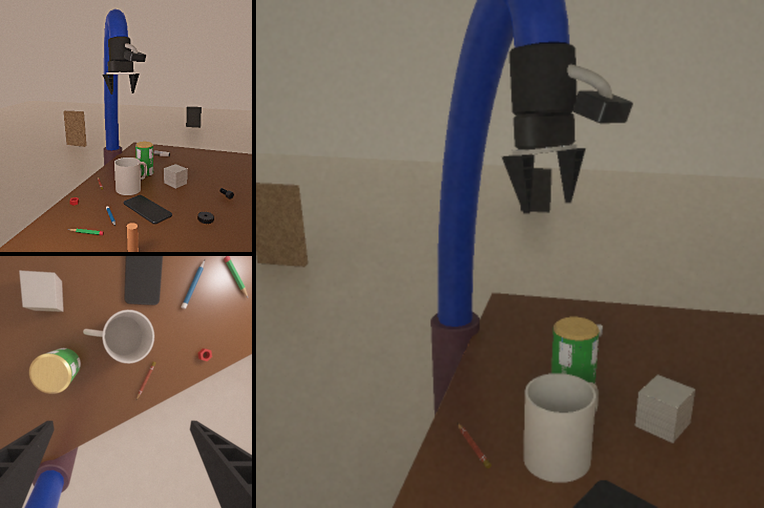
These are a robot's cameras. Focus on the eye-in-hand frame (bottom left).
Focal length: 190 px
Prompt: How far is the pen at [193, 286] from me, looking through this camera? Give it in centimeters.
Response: About 40.2 cm.

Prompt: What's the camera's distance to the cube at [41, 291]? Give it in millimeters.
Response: About 335 mm.

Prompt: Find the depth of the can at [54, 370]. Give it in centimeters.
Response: About 30.6 cm.

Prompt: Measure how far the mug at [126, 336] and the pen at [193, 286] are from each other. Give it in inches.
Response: About 6.8 in.

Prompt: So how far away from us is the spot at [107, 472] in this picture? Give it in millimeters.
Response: About 1274 mm.

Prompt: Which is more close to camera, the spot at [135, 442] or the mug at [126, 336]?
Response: The mug at [126, 336].

